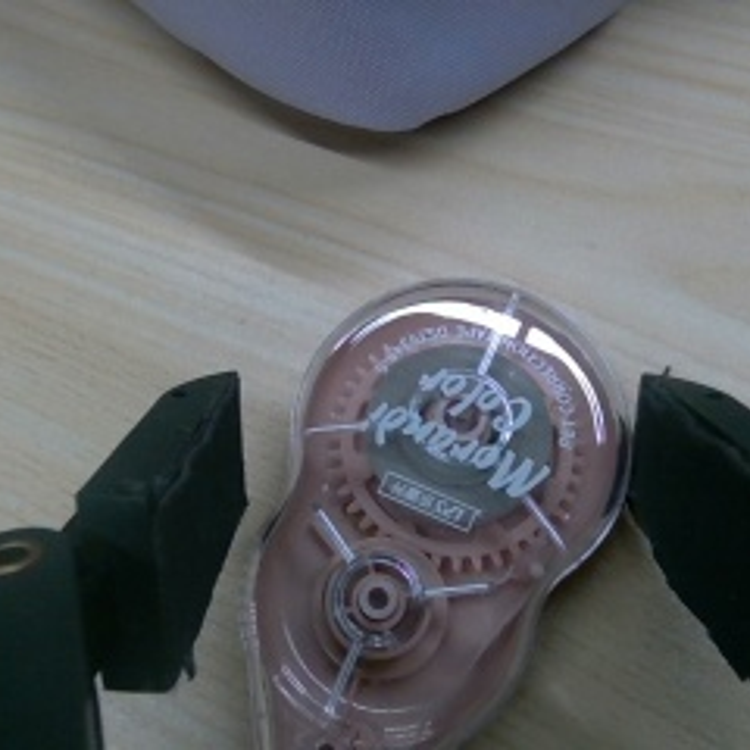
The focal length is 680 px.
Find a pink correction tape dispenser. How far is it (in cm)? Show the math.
Location: (457, 432)
Edge pixels: (290, 493), (572, 566)
Size in pixels = sqrt((572 - 290)^2 + (566 - 493)^2) = 291 px
Actual size ≈ 4.3 cm
Depth = focal length * actual size / size in pixels = 680 * 4.3 / 291 = 10.0 cm
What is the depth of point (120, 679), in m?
0.067
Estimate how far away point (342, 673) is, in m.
0.091
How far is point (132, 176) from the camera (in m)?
0.143
